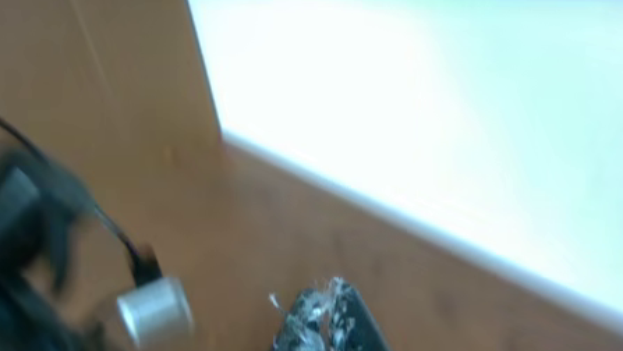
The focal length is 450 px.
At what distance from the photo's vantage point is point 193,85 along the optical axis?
1.025 m

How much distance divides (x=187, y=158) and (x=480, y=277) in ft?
2.248

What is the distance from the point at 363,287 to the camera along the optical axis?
61.9 centimetres

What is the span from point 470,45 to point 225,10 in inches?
20.93

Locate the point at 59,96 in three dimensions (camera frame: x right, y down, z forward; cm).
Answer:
(-48.1, -15.0, 85.8)

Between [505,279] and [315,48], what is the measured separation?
43.6cm

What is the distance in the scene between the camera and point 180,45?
0.979m

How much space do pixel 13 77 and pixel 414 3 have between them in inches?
27.87

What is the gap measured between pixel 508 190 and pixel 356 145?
26.1 centimetres

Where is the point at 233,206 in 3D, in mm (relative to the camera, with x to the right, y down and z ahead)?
(-143, 57, 833)

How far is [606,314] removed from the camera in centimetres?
51.4

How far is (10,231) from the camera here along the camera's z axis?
0.855 feet

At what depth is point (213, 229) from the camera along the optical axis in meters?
0.784

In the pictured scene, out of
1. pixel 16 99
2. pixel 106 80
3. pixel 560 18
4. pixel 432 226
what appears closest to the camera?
pixel 560 18

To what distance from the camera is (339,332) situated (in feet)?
0.260

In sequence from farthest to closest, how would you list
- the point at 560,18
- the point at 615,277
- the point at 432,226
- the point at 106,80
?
the point at 106,80
the point at 432,226
the point at 615,277
the point at 560,18

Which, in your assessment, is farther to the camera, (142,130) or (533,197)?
(142,130)

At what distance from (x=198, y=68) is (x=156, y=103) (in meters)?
0.123

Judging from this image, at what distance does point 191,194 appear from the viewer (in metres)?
0.892

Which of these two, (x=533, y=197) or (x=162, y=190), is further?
(x=162, y=190)

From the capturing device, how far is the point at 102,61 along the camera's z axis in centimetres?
88.9

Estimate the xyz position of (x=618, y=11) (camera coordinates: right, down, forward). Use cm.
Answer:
(26.6, -14.2, 38.6)
